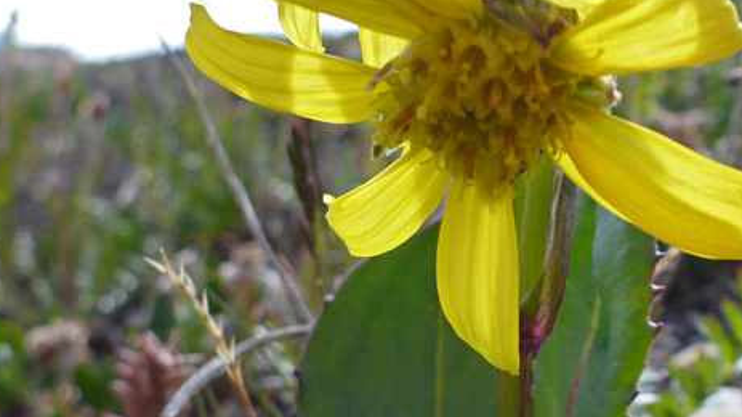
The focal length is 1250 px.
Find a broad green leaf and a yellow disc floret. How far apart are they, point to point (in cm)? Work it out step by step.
Broad green leaf: at (447, 380), depth ~ 10.6 cm
Yellow disc floret: at (475, 100), depth ~ 7.5 cm
Offset across the image ~ 2.2 cm
Depth offset = 10.6 - 7.5 = 3.1 cm
Straight-line distance = sqrt(offset across the image**2 + depth offset**2) = sqrt(2.2**2 + 3.1**2) = 3.8 cm
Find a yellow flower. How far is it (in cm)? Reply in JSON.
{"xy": [486, 95], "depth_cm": 7.5}
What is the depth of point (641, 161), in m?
0.076
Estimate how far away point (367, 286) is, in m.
0.107
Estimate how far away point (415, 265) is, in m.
0.107
